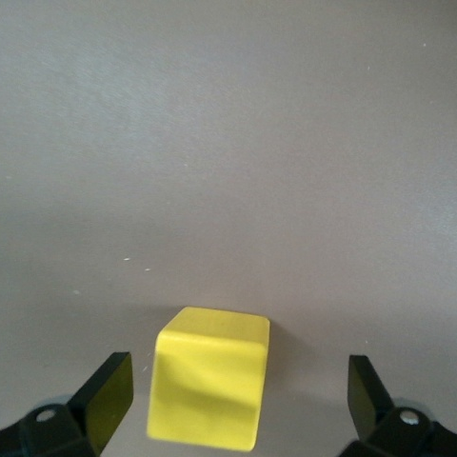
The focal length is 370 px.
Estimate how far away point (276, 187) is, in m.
0.204
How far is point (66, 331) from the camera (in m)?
0.210
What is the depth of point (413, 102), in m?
0.201
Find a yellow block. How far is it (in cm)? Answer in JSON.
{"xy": [211, 351], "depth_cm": 16.0}
